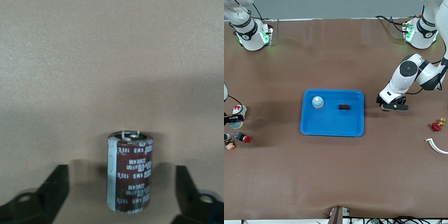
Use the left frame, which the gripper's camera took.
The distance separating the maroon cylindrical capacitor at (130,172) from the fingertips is 4.0 centimeters.
